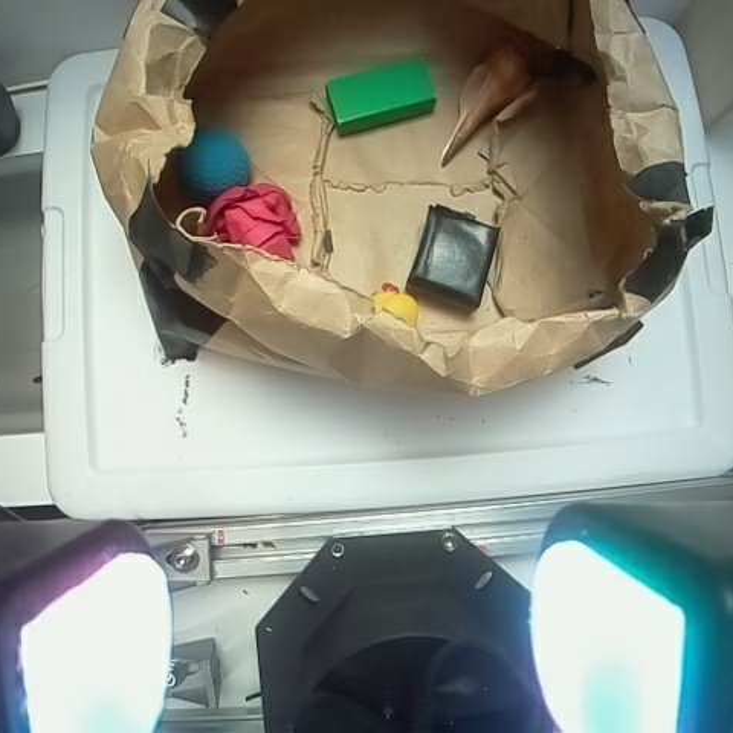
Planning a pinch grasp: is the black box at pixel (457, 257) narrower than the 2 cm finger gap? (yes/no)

no

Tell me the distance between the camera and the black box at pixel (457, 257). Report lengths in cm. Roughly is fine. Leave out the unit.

27

